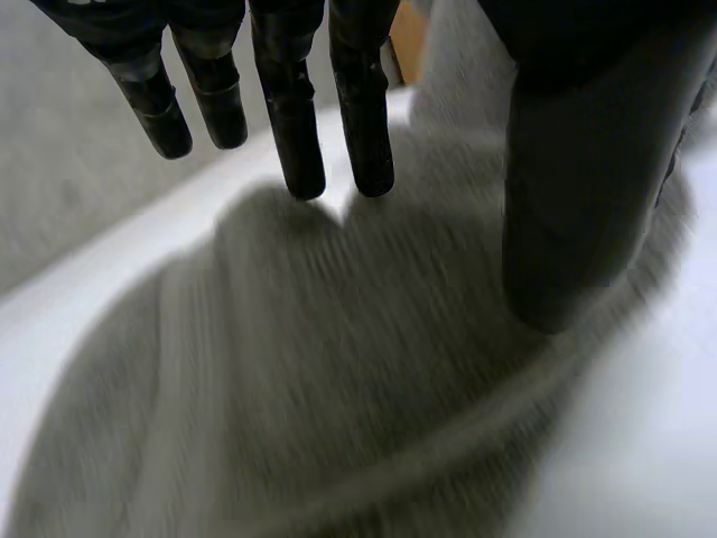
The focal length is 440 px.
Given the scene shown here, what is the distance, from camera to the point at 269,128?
3.008ft

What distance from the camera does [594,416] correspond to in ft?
0.457

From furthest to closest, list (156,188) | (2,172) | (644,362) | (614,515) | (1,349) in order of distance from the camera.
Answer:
1. (156,188)
2. (2,172)
3. (1,349)
4. (644,362)
5. (614,515)

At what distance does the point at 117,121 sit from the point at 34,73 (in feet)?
0.372

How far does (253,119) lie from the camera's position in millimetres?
888

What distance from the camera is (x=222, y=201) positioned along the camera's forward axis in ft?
1.841

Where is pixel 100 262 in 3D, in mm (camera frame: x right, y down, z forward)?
(-314, -12, 529)

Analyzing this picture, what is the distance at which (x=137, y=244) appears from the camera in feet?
1.755

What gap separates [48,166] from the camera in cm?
60.0

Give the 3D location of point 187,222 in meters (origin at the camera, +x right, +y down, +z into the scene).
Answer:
(-0.209, -0.061, 0.533)

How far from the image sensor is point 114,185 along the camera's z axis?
0.672 m

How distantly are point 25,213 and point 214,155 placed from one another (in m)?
0.325

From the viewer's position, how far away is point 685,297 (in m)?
0.164

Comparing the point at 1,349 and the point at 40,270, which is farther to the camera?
the point at 40,270

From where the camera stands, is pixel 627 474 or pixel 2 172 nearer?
pixel 627 474

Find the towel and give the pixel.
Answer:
(336, 392)

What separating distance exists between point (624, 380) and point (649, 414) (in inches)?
0.56

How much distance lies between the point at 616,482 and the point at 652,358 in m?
0.049
